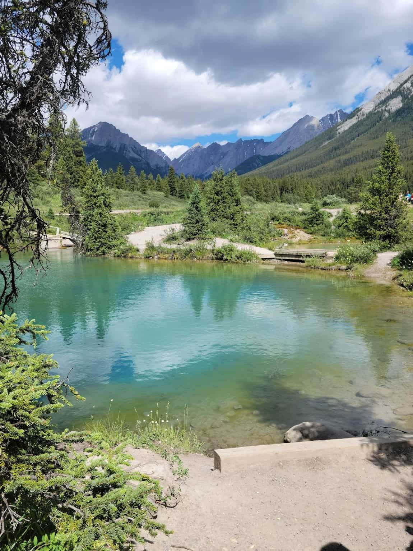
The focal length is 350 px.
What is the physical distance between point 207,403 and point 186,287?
1389 centimetres

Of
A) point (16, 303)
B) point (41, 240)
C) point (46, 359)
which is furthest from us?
point (16, 303)

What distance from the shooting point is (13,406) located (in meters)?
2.91

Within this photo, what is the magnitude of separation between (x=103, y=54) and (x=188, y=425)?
669cm

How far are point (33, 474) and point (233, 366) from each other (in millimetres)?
7823

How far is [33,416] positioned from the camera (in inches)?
113

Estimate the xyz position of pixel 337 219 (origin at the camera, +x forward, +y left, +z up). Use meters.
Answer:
(50.25, -18.96, 8.06)

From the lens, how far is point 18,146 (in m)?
4.13

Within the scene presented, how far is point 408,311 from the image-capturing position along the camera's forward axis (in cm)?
1527

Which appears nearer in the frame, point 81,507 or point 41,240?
point 81,507

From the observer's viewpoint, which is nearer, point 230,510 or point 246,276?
point 230,510

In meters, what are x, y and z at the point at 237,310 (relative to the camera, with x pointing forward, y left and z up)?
(16.64, -1.47, -1.67)

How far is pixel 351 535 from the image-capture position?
382 centimetres

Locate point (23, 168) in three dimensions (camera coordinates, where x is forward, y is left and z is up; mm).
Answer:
(4062, 2146, 1249)

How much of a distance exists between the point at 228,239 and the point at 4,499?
116ft

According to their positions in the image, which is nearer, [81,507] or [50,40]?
[81,507]

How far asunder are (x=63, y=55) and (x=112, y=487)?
16.5 feet

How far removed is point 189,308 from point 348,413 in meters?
10.4

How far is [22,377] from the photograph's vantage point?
3.15m

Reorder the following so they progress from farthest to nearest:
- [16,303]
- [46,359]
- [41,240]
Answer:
[16,303] > [41,240] > [46,359]

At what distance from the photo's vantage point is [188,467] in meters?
5.11

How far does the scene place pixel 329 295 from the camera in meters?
19.2

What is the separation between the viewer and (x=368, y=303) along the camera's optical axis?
1709 cm
